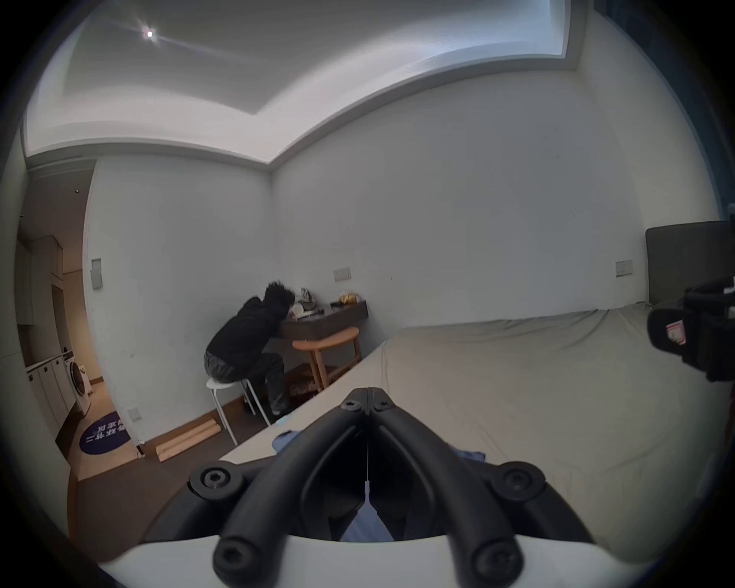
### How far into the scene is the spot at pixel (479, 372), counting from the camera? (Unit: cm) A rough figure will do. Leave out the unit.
76

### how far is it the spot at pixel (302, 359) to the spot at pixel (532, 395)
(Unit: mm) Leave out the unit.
2199

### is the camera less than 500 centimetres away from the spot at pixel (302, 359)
yep

